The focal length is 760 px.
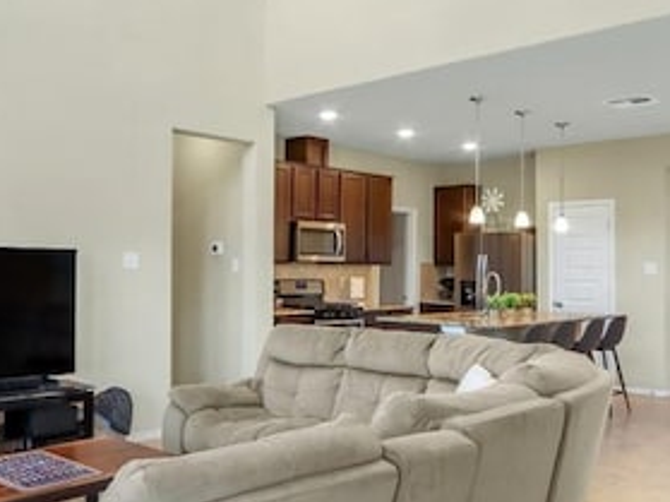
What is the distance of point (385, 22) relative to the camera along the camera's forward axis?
5304 mm

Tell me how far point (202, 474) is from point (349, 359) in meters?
2.78

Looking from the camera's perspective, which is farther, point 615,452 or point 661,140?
point 661,140

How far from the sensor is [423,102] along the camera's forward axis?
20.2 feet

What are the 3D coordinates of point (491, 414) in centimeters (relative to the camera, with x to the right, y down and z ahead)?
(43, 45, 210)

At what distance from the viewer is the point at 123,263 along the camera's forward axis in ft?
17.4

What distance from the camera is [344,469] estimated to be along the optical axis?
1.58 meters

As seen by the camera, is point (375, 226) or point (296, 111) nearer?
point (296, 111)

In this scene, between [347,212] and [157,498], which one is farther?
[347,212]

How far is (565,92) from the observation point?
572cm

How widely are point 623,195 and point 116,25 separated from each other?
5.20 meters

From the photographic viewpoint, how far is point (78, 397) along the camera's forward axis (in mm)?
4562

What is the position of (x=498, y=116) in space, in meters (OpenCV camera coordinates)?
(1.43, -1.18, 6.71)

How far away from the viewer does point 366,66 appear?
5.43 meters

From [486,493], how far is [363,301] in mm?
6999

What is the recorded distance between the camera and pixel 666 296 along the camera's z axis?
7485 millimetres

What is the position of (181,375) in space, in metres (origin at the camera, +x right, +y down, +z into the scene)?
(-1.39, 1.13, 6.87)

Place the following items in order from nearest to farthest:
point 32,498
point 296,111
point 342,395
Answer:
point 32,498
point 342,395
point 296,111

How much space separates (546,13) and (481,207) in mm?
2955

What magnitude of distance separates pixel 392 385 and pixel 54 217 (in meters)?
2.51

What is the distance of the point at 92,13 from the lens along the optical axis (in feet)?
16.8

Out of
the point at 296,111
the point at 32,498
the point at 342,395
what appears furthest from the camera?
the point at 296,111

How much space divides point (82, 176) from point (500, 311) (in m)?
3.61
